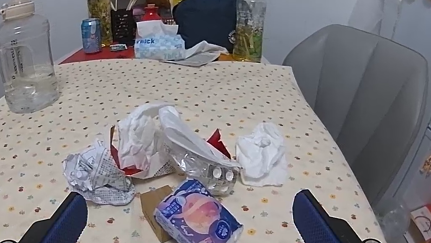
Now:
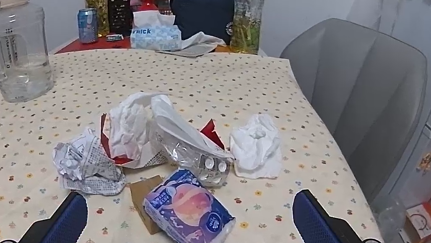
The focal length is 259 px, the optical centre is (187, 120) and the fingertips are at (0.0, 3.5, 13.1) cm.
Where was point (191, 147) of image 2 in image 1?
[199, 158]
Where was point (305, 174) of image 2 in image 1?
[309, 181]
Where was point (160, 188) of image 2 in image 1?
[170, 198]
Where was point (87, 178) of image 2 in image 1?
[98, 189]
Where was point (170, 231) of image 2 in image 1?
[180, 239]
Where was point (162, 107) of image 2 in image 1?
[170, 119]
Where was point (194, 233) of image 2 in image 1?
[204, 240]
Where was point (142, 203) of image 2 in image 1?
[153, 212]
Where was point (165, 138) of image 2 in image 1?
[173, 149]
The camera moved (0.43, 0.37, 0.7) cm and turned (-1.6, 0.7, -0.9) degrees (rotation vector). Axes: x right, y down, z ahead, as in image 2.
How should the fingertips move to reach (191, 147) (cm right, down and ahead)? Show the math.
Same point in image 1: (199, 158)
Lens distortion: small
With the camera's turn undone = (199, 158) rotated by (1.6, -0.7, 0.9) degrees = (195, 151)
Shift in x = 195 − 191 = 4 px, too small to triangulate
Depth by eye ≈ 25.3 cm
Right of the camera = (x − centre x) × depth / focal length = (191 − 187) × 25.3 / 259 = 0.4 cm
Down from the camera = (y − centre y) × depth / focal length = (147 − 120) × 25.3 / 259 = 2.6 cm
Offset = (right, down, depth) − fingertips = (0.4, 2.6, 25.3) − (0.0, 3.5, 13.1) = (0.4, -0.9, 12.2) cm
Is that point where the fingertips would close? no
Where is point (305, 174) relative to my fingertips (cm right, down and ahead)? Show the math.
Same point in image 1: (309, 181)
Lens distortion: too large to triangulate
Depth by eye ≈ 29.0 cm
Right of the camera ≈ 14.4 cm
Down from the camera ≈ 6.6 cm
Offset = (right, down, depth) − fingertips = (14.4, 6.6, 29.0) − (0.0, 3.5, 13.1) = (14.4, 3.1, 15.9) cm
Is that point where the fingertips would close? no
